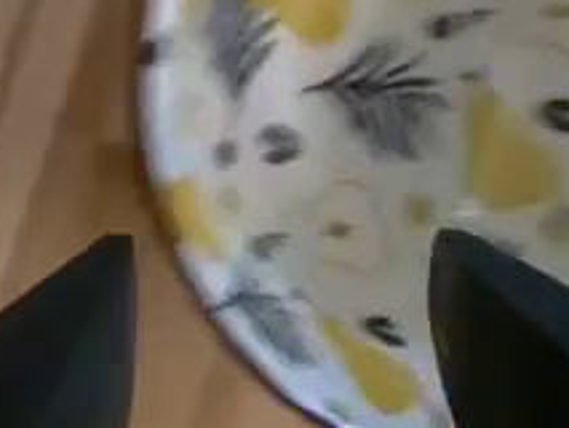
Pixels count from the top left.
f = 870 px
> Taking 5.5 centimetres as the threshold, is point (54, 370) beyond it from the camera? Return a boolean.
True
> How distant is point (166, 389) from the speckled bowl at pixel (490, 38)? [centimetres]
10.2 centimetres
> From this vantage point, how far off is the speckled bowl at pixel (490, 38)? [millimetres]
191 millimetres
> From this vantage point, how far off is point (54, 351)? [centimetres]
7.2 centimetres
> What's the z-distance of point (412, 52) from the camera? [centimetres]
18.5 centimetres
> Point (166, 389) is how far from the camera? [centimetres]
17.8 centimetres
